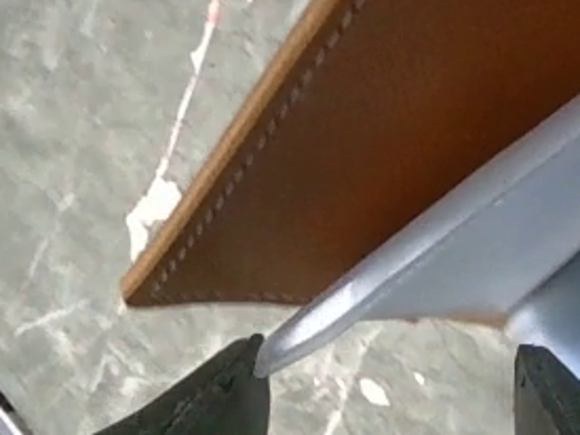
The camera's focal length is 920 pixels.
Query: Depth of point (576, 169) from the viewer? Report lengths in mm.
Result: 129
Query: Is point (450, 273) nearer to the camera than point (133, 349), or the other way round?
Result: point (450, 273)
Query: Where along the depth axis is point (433, 49), counting from the camera? Report lengths in mm.
Result: 106
